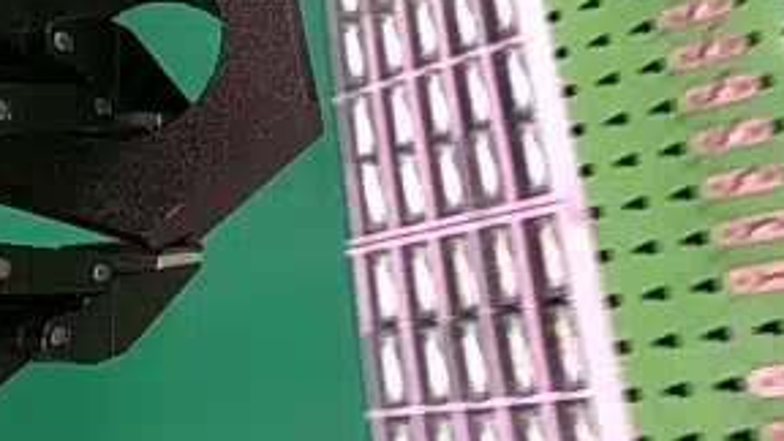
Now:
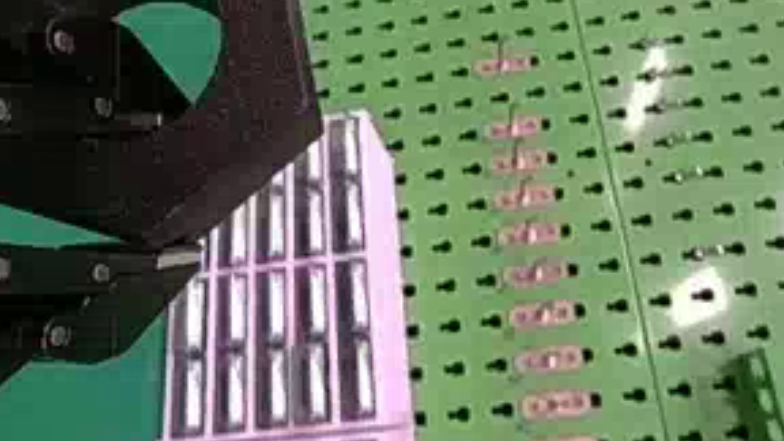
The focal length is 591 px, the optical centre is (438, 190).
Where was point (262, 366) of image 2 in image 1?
[432, 163]
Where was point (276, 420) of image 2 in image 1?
[452, 208]
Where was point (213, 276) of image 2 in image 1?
[375, 88]
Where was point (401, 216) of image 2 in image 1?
[550, 19]
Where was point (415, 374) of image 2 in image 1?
[584, 173]
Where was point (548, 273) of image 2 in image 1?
[722, 48]
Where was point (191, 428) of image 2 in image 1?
[377, 224]
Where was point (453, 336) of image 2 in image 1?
[620, 129]
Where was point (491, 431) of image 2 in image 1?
[671, 217]
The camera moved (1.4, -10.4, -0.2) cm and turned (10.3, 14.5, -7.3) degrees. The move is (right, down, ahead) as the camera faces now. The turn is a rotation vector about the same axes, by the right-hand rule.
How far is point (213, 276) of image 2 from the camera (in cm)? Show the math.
Same point in image 1: (375, 88)
Lens distortion: small
Corrected for the turn = (375, 88) rotated by (-10.3, -14.5, 7.3) degrees = (226, 175)
Disparity in y = 175 − 276 = -101 px
Pixels from centre = 175 − 190 = -15 px
Depth = (focal length × move down − pixels from centre × move ahead) ÷ disparity = (591 × (-10.4) − (-15) × (-0.2)) ÷ (-101) = (-6146.4 − 3) ÷ (-101) = -6149.4 ÷ (-101) = 60.9 cm
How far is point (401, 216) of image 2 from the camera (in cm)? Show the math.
Same point in image 1: (550, 19)
Lens distortion: small
Corrected for the turn = (550, 19) rotated by (-10.3, -14.5, 7.3) degrees = (411, 137)
Disparity in y = 137 − 216 = -79 px
Pixels from centre = 137 − 190 = -53 px
Depth = (focal length × move down − pixels from centre × move ahead) ÷ disparity = (591 × (-10.4) − (-53) × (-0.2)) ÷ (-79) = (-6146.4 − 10.6) ÷ (-79) = -6157 ÷ (-79) = 77.9 cm
